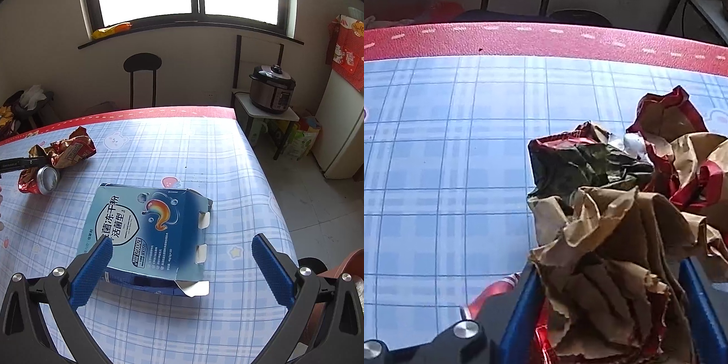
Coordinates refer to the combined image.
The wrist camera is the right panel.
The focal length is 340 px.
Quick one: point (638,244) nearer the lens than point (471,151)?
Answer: Yes
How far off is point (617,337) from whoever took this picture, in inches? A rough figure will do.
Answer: 3 in.
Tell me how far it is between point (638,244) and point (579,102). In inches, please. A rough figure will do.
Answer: Just about 6 in.
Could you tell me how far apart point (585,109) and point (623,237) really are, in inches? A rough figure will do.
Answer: About 6 in, straight-line.
